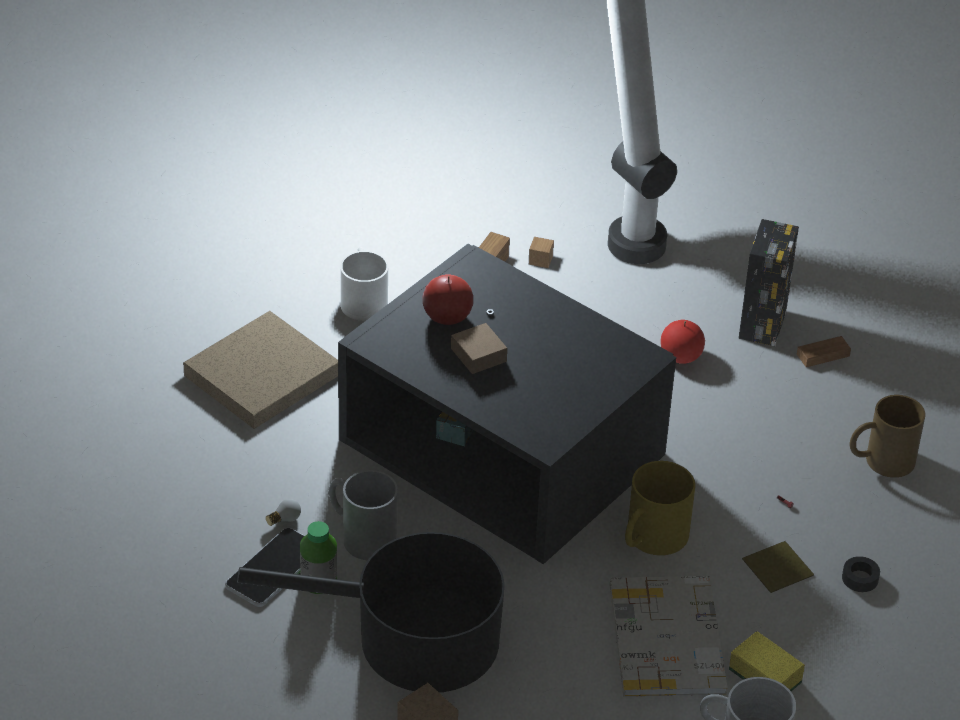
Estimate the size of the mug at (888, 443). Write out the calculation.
Actual size ~ 12.2 cm
Opposite edges: (870, 467), (920, 404)
Size in the image = sqrt((920 - 870)**2 + (467 - 404)**2) = 80 px
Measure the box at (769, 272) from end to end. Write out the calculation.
Actual size ~ 19.8 cm
Opposite edges: (759, 342), (777, 222)
Size in the image = sqrt((777 - 759)**2 + (342 - 222)**2) = 121 px
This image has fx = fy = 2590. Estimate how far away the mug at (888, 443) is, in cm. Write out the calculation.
Depth = focal length * actual size / size in the image = 2590 * 12.2 / 80 = 395.0 cm
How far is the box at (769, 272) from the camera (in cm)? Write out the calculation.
Depth = focal length * actual size / size in the image = 2590 * 19.8 / 121 = 423.8 cm
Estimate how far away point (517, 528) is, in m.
3.781
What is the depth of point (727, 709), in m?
3.463
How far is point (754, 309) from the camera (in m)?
4.080
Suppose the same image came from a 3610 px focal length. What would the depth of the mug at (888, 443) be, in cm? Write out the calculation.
Depth = focal length * actual size / size in the image = 3610 * 12.2 / 80 = 550.5 cm
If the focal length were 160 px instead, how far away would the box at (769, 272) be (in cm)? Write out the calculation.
Depth = focal length * actual size / size in the image = 160 * 19.8 / 121 = 26.2 cm
